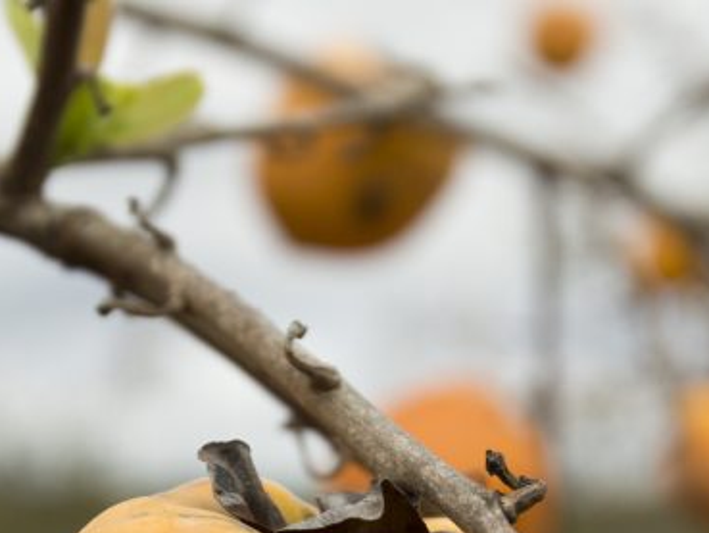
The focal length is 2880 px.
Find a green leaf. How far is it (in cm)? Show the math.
Location: (123, 112)
Edge pixels: (56, 135), (200, 87)
Size in the image = √((200 − 56)² + (135 − 87)²) = 152 px
Real size ≈ 2.3 cm
Depth = focal length × real size ÷ size in the image = 2880 × 2.3 ÷ 152 = 43.6 cm
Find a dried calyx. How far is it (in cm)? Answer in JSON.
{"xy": [339, 516], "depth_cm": 34.4}
